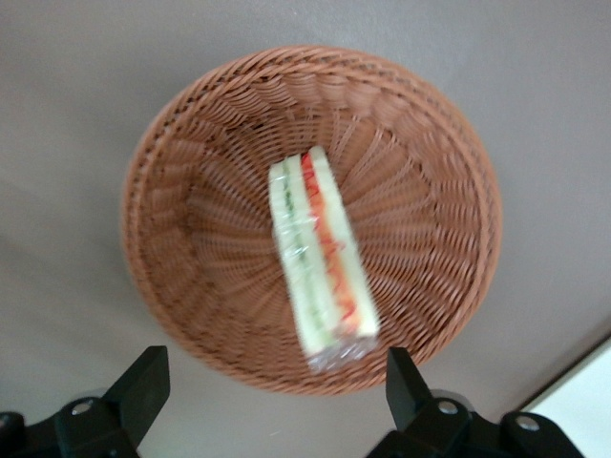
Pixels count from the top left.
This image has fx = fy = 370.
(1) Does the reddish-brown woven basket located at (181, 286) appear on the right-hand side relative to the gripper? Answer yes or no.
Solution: no
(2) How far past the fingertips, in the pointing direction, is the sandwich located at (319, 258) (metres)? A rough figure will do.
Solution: 0.09 metres or so.
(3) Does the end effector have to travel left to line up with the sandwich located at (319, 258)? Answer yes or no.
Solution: no
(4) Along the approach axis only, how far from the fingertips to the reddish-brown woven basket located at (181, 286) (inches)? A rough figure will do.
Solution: Around 7 inches forward.
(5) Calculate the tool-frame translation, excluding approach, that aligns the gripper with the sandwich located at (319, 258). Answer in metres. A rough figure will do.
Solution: To line the gripper up with the sandwich located at (319, 258) in its own frame, it should move 0.02 metres right and 0.02 metres up.
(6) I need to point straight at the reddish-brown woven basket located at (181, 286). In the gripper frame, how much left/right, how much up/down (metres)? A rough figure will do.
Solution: It's 0.10 metres left and 0.02 metres down in the gripper's frame.
